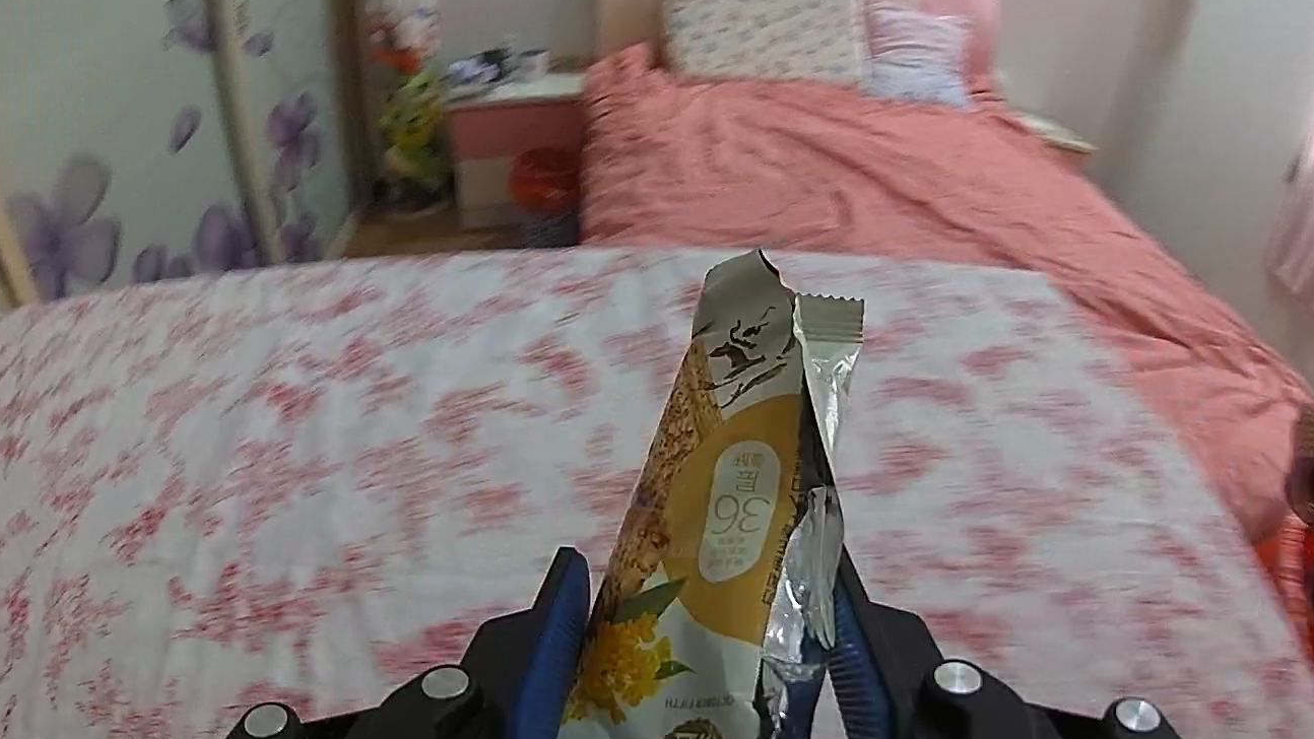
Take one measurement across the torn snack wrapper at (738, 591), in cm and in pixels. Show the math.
Actual size ≈ 3.9 cm
Edges: (612, 552), (834, 622)
Size in the image = sqrt((834 - 612)^2 + (622 - 552)^2) = 233 px
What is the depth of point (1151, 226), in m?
2.446
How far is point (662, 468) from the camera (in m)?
0.114
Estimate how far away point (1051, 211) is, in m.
1.335
